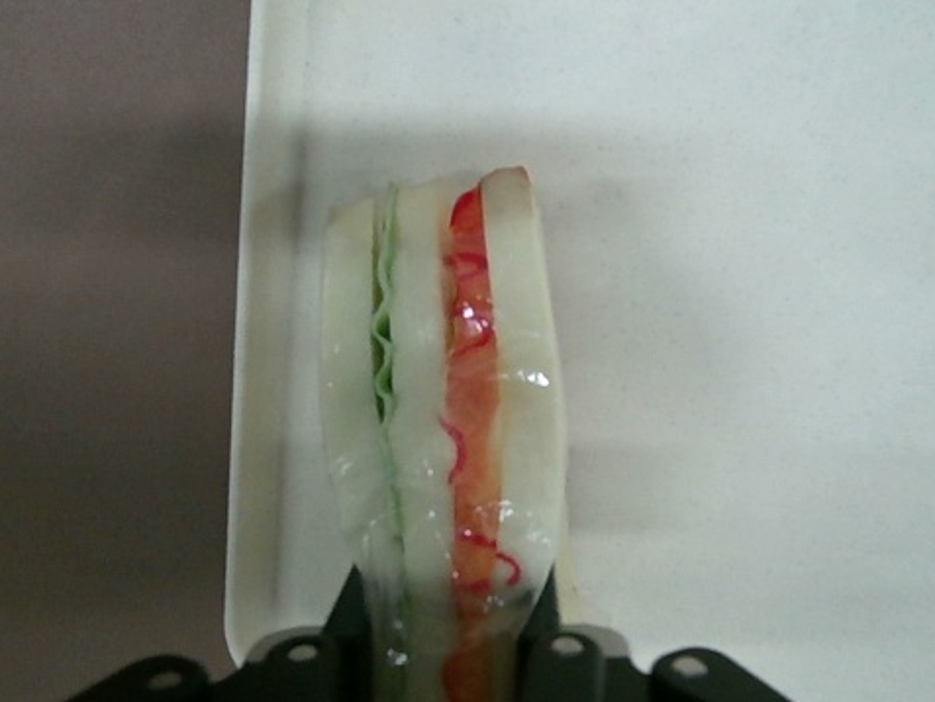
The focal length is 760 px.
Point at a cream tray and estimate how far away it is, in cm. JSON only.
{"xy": [806, 106], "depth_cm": 19.6}
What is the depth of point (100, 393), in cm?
22.4
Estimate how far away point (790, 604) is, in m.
0.238
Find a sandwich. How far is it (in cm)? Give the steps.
Position in the image: (443, 401)
Edges: (331, 476), (565, 455)
Apparent size = √((565 - 331)² + (476 - 455)²) = 235 px
Real size ≈ 4.2 cm
Distance from the camera = focal length · real size / apparent size = 760 · 4.2 / 235 = 13.6 cm
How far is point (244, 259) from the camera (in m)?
0.205
